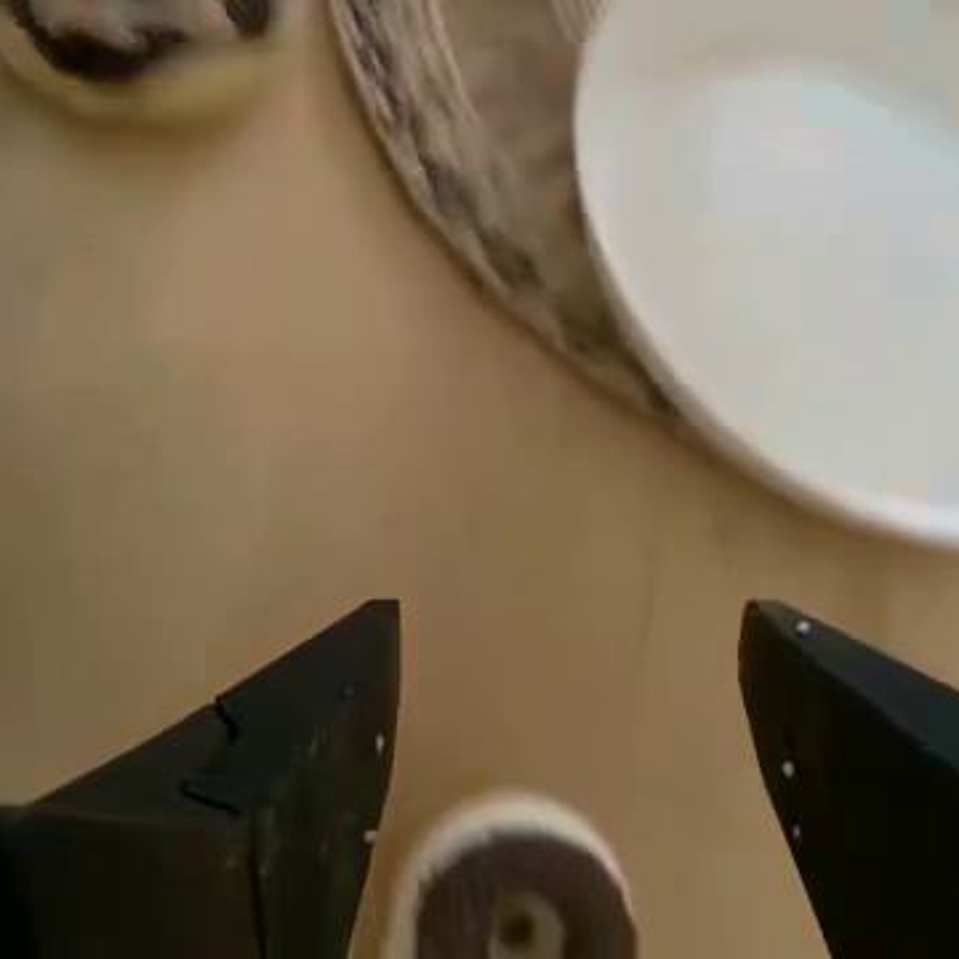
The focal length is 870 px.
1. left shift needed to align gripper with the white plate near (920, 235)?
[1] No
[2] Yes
[1]
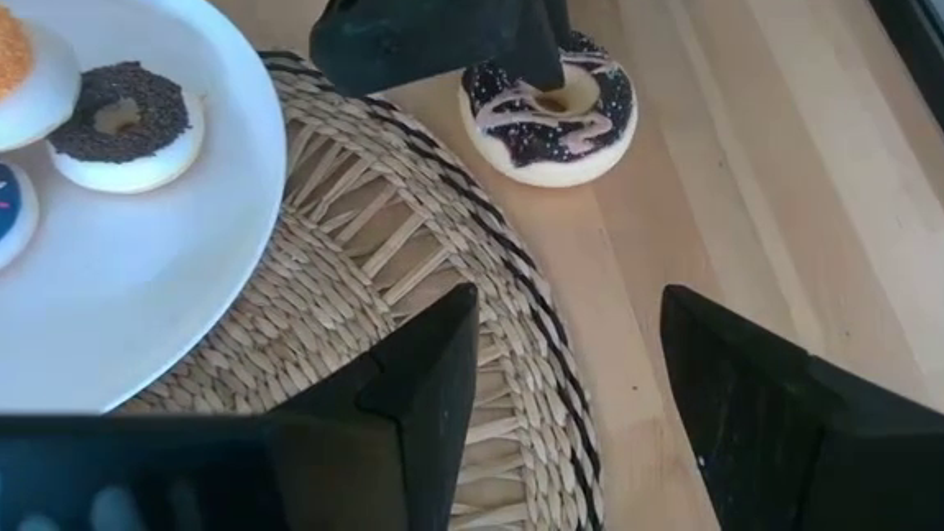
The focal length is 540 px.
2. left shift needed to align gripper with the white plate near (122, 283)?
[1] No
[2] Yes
[2]
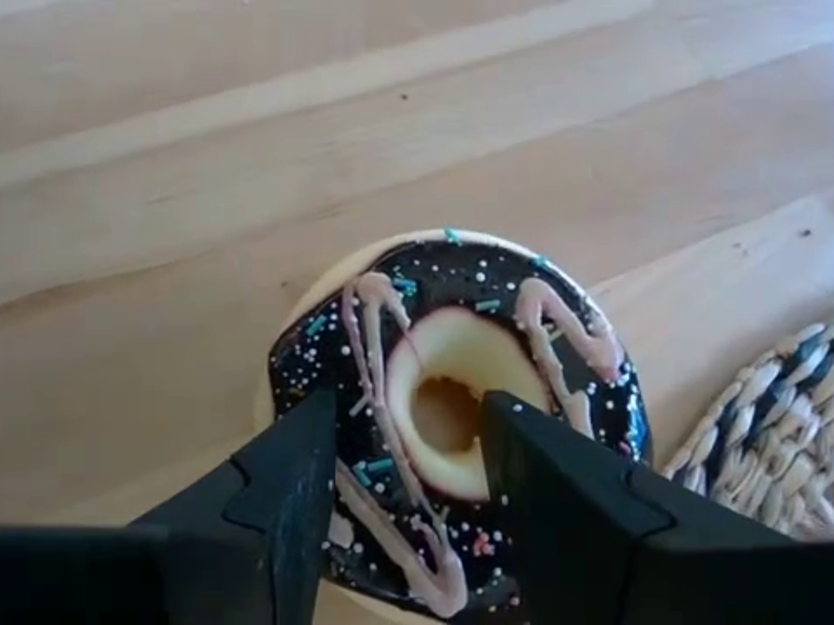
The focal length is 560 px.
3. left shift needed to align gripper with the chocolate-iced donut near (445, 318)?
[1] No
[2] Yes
[1]
